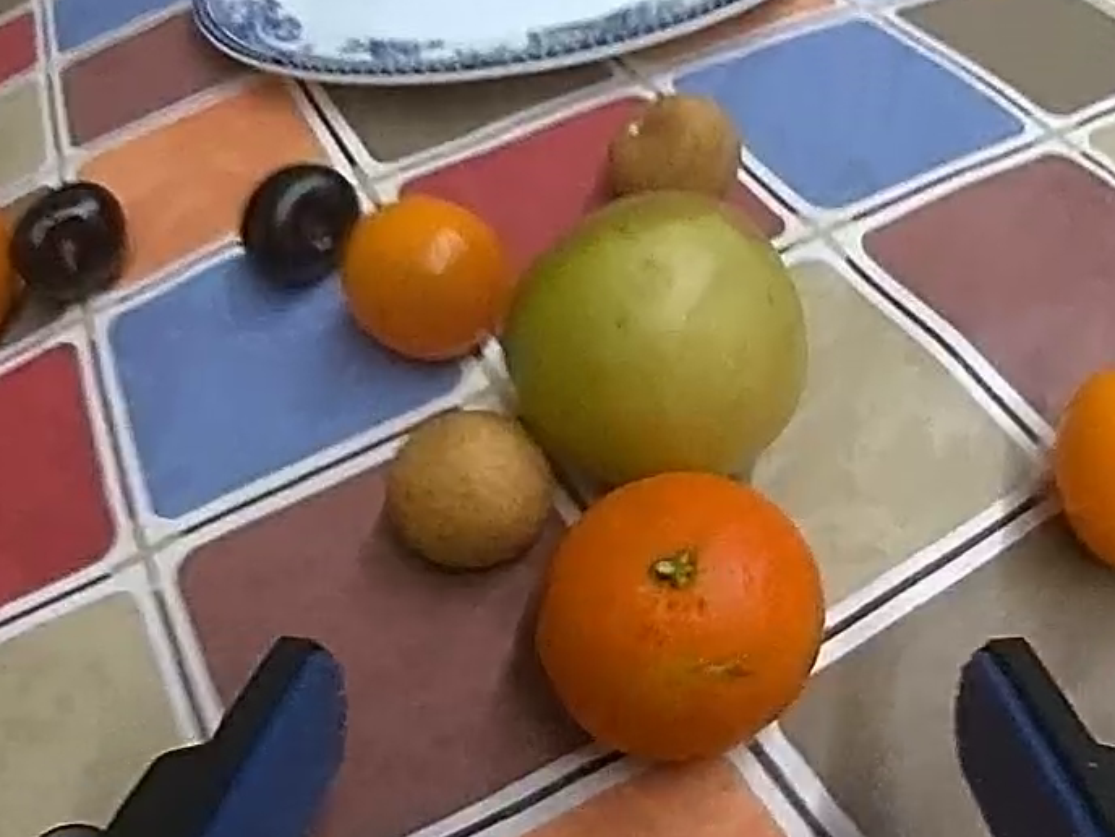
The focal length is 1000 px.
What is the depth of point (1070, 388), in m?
0.183
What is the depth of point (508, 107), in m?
0.250
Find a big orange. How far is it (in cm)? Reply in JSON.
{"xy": [681, 615], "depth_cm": 12.4}
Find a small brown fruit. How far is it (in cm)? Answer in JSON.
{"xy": [470, 489], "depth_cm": 15.1}
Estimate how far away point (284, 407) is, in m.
0.190
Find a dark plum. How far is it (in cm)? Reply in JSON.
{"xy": [300, 226], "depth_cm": 19.9}
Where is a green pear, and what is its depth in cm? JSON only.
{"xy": [657, 343], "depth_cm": 14.3}
